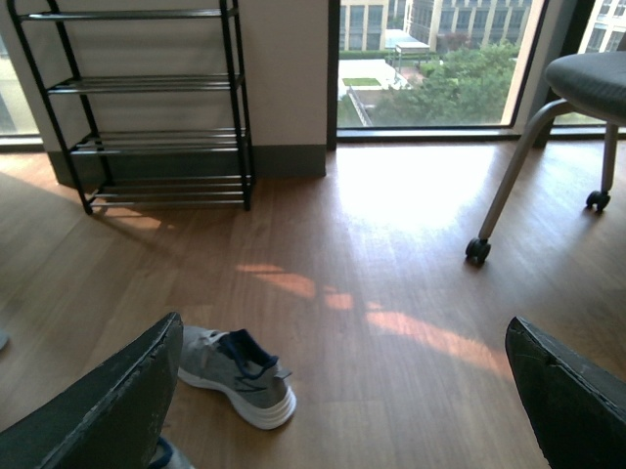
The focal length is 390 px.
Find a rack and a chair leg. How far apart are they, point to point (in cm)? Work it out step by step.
Rack: at (101, 146), depth ~ 121.5 cm
Chair leg: at (479, 248), depth ~ 92.2 cm
Offset in the image plane ~ 110.7 cm
Depth offset = 121.5 - 92.2 = 29.3 cm
Total distance = sqrt(offset in the image plane**2 + depth offset**2) = sqrt(110.7**2 + 29.3**2) = 114.5 cm
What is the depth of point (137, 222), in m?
1.122
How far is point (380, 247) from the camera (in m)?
1.008
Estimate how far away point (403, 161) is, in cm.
151.6
